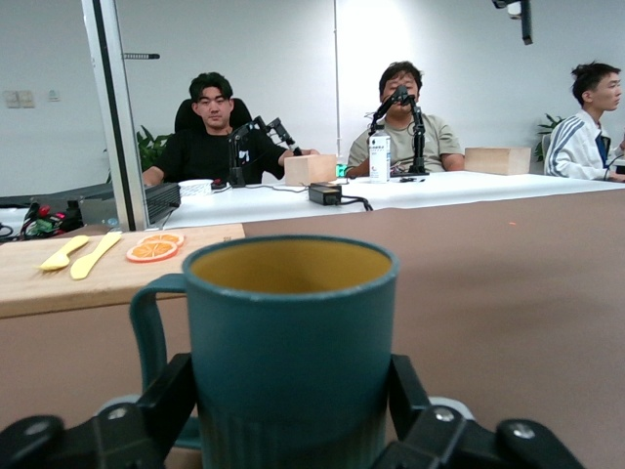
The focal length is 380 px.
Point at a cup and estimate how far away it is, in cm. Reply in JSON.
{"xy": [291, 312], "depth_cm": 10.7}
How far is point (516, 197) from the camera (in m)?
0.87
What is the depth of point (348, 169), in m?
1.91
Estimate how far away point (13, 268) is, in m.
0.41
